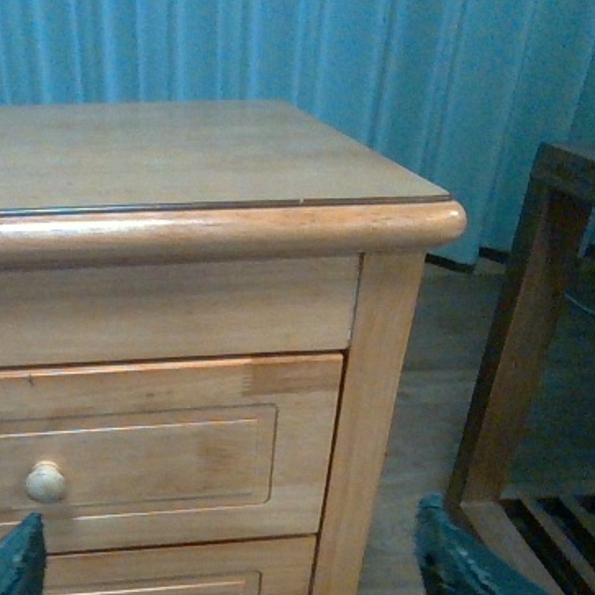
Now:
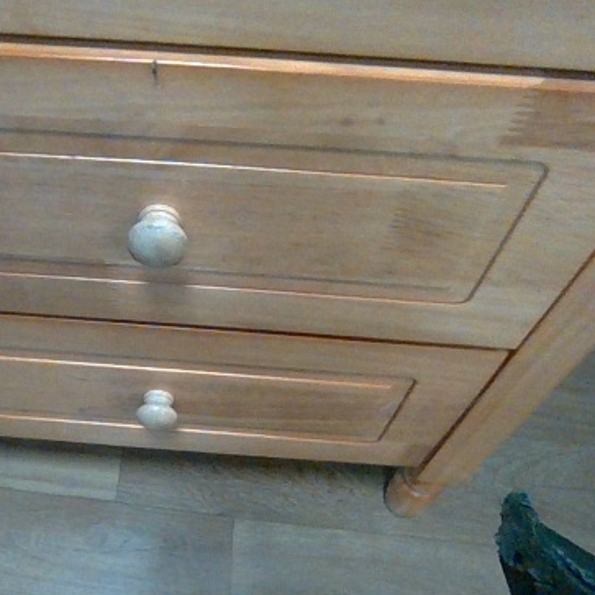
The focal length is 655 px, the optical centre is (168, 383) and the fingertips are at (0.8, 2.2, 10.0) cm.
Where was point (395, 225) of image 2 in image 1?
[200, 454]
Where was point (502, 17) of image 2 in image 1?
[214, 332]
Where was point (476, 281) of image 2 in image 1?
[267, 484]
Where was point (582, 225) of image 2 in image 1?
[314, 437]
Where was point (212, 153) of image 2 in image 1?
[73, 423]
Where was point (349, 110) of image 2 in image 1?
[148, 388]
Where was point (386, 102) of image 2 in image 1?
[167, 381]
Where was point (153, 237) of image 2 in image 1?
[41, 480]
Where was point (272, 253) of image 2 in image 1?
[126, 485]
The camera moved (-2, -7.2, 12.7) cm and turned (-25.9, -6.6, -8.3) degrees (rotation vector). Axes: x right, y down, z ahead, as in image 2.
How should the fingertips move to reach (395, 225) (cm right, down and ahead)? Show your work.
In image 1: (200, 454)
Lens distortion: small
Corrected for the turn = (200, 454) rotated by (25.9, 6.6, 8.3) degrees = (293, 158)
Parallax in x = 293 - 395 = -102 px
Pixels from centre = 293 - 168 = 125 px
Depth = (focal length * move right - pixels from centre * move ahead) / parallax = (655 * (-2) - 125 * 12.7) / (-102) = (-1310 - 1587.5) / (-102) = -2897.5 / (-102) = 28.4 cm
Right of the camera = (x - centre x) * depth / focal length = (395 - 168) * 28.4 / 655 = 9.8 cm
Down from the camera = (y - centre y) * depth / focal length = (225 - 383) * 28.4 / 655 = -6.9 cm
Offset = (right, down, depth) - fingertips = (9.8, -6.9, 28.4) - (0.8, 2.2, 10.0) = (9.0, -9.1, 18.4) cm
Would closing now pinch that exact spot? no
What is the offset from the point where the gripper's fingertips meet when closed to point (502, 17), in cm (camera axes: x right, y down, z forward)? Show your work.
In image 1: (214, 332)
Lens distortion: small
Corrected for the turn = (214, 332) rotated by (25.9, 6.6, 8.3) degrees = (337, 12)
Parallax in x = 337 - 502 = -165 px
Pixels from centre = 337 - 168 = 169 px
Depth = (focal length * move right - pixels from centre * move ahead) / parallax = (655 * (-2) - 169 * 12.7) / (-165) = (-1310 - 2146.3) / (-165) = -3456.3 / (-165) = 20.9 cm
Right of the camera: about 10.8 cm
Down from the camera: about -11.8 cm
Offset = (right, down, depth) - fingertips = (10.8, -11.8, 20.9) - (0.8, 2.2, 10.0) = (10.0, -14.0, 10.9) cm
Would closing now pinch that exact spot? no
